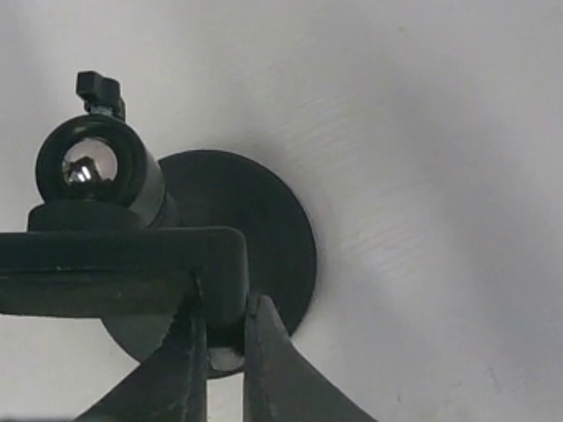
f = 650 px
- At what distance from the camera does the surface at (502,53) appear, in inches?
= 12.4
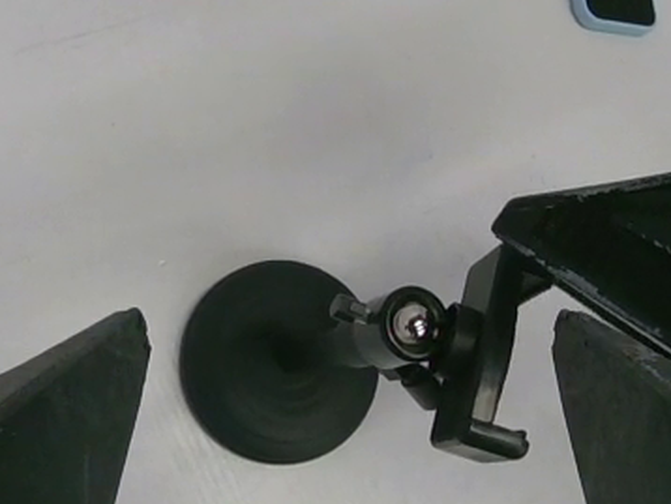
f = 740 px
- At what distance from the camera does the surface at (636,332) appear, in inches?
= 8.3
